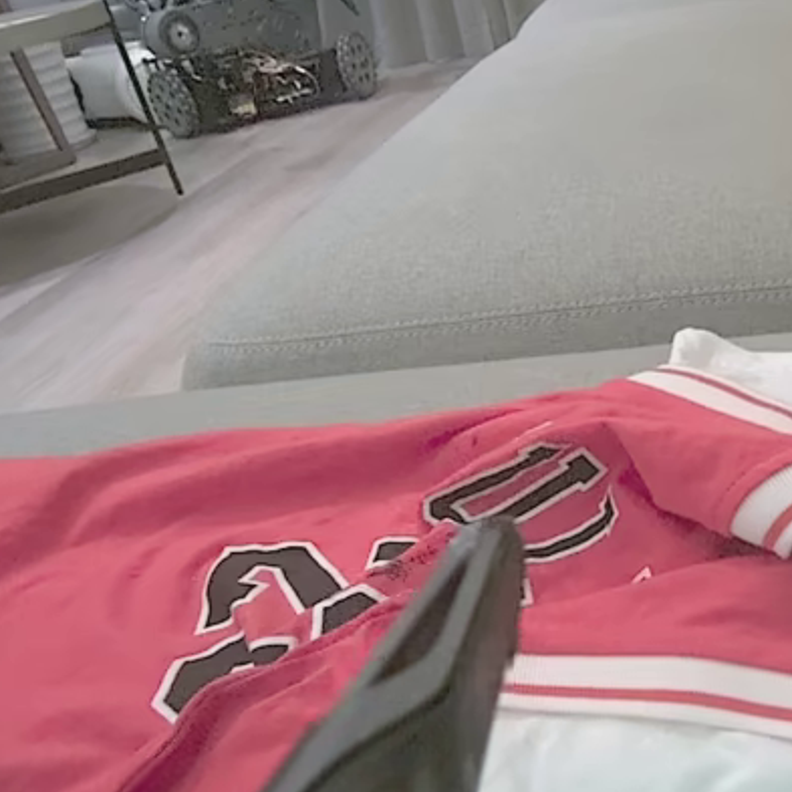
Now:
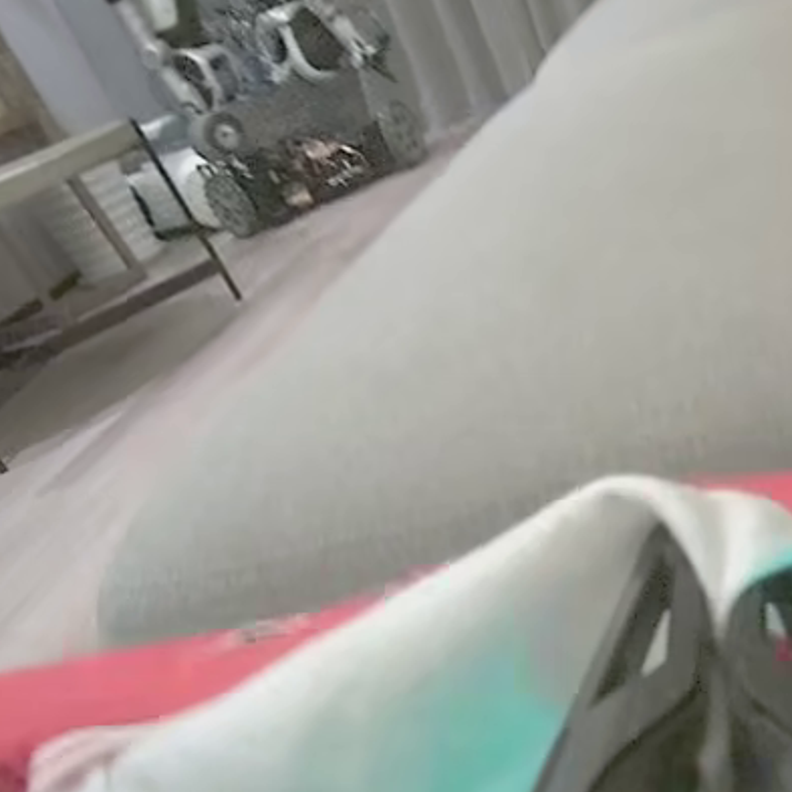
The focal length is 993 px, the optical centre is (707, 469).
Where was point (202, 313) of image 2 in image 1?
[141, 201]
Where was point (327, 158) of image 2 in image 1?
[278, 75]
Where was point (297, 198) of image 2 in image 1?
[242, 109]
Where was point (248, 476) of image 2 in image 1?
[331, 273]
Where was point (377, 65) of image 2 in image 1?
out of view
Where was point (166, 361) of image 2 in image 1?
[105, 240]
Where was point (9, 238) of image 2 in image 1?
out of view
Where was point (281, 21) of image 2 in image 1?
out of view
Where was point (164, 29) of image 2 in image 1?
out of view
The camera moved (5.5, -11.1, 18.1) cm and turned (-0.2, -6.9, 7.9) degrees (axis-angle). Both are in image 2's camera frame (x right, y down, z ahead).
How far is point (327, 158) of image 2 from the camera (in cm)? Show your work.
Match in image 1: (278, 75)
Lens distortion: small
With the camera's turn undone = (278, 75) rotated by (0.2, 6.9, -7.9) degrees = (366, 141)
Shift in x = 366 - 327 = 39 px
Pixels from centre = 366 - 707 = -341 px
Depth = (focal length * move right - pixels from centre * move ahead) / shift = (993 * 5.5 - (-341) * 18.1) / 39 = (5461.5 - (-6172.1)) / 39 = 11633.6 / 39 = 298.3 cm
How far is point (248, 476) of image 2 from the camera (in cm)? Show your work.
Match in image 1: (331, 273)
Lens distortion: small
With the camera's turn undone = (331, 273) rotated by (0.2, 6.9, -7.9) degrees = (440, 320)
Shift in x = 440 - 248 = 192 px
Pixels from centre = 440 - 707 = -267 px
Depth = (focal length * move right - pixels from centre * move ahead) / shift = (993 * 5.5 - (-267) * 18.1) / 192 = (5461.5 - (-4832.7)) / 192 = 10294.2 / 192 = 53.6 cm
